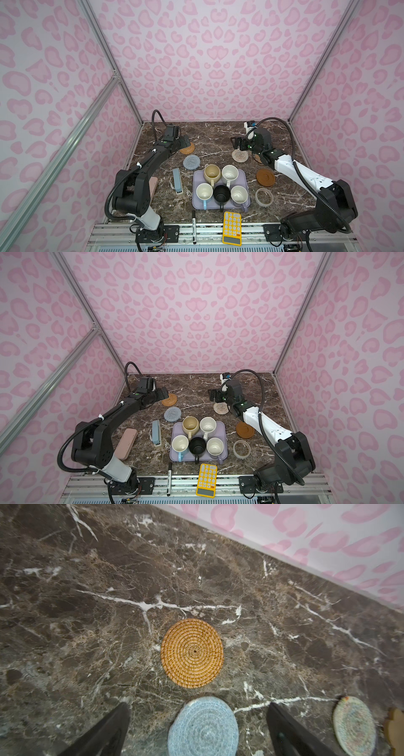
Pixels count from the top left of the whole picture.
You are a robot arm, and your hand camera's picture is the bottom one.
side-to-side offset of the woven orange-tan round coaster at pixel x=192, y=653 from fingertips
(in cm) Something like 0.5 cm left.
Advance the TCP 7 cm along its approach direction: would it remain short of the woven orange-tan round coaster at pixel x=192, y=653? yes
